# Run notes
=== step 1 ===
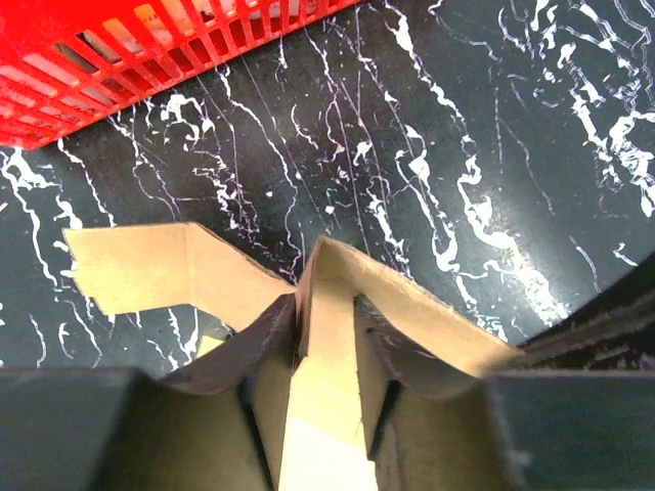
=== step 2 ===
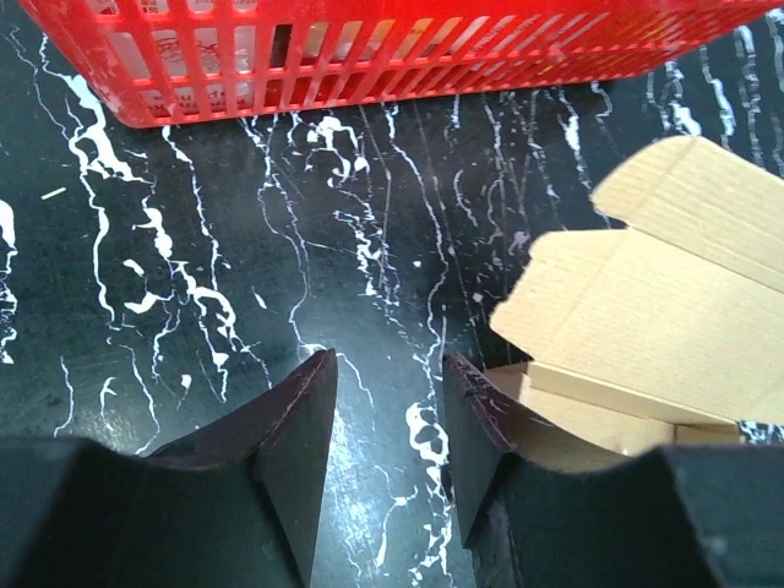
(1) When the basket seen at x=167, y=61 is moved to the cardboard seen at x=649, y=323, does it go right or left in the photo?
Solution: Right.
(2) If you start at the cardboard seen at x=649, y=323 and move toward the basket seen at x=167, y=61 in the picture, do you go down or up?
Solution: Up.
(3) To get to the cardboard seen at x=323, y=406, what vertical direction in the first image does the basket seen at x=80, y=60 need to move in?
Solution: Down.
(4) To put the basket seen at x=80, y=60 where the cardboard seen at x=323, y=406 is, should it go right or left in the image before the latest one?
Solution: Right.
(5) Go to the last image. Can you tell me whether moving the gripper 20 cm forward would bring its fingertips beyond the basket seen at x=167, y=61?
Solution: Yes.
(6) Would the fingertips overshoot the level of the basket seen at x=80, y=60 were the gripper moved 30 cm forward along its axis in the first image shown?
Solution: Yes.
